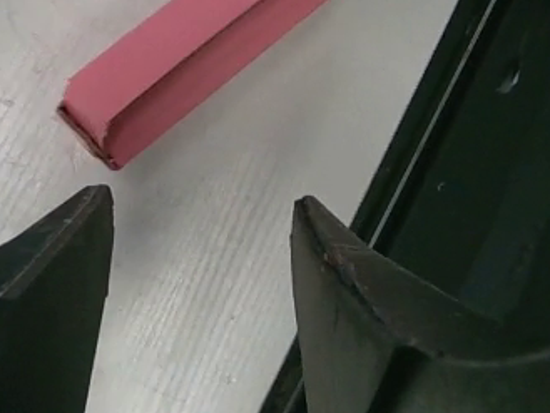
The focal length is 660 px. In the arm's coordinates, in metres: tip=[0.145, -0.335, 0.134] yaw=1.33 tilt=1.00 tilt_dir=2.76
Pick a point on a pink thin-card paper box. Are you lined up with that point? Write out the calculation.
Pink thin-card paper box: at (166, 66)
Spot straight below the gripper: (149, 201)
Gap right in the picture ≈ -0.005 m (measured in the arm's xy plane; from this camera angle, the point appears right of the landing spot)
Gap up in the picture ≈ 0.037 m
Picture right, in the arm's axes = (cos(yaw), sin(yaw)) = (cos(1.33), sin(1.33)) = (0.238, 0.971)
Picture up, in the arm's axes = (-sin(yaw), cos(yaw)) = (-0.971, 0.238)
Move = gap right × picture right + gap up × picture up = -0.005 × (0.238, 0.971) + 0.037 × (-0.971, 0.238) = (-0.037, 0.004) m
New position = tip + move = (0.145, -0.335) + (-0.037, 0.004) = (0.108, -0.331) m
Length of the move = √((-0.037)² + 0.004²) = 0.037 m
Lined up (within 0.02 m)? 0.037 ≥ 0.02, so no
